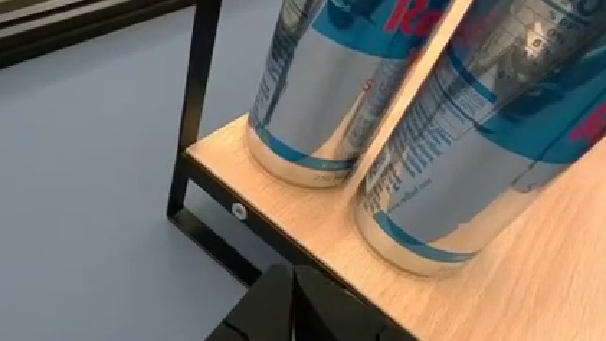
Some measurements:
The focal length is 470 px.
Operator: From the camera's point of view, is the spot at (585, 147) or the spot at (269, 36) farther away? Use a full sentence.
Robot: Out of the spot at (269, 36) and the spot at (585, 147), the one further from the camera is the spot at (269, 36).
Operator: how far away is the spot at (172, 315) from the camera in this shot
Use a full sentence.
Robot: The distance between the lens and the spot at (172, 315) is 18.2 cm.
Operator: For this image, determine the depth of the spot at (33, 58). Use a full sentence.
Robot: Relative to the camera, the spot at (33, 58) sits at a depth of 26.8 cm.
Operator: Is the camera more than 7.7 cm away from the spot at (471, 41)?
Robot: yep
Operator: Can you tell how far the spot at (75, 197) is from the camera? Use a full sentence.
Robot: From the look of it, the spot at (75, 197) is 20.4 cm from the camera.
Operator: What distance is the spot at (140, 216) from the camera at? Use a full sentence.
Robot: The distance between the lens and the spot at (140, 216) is 21.2 cm.
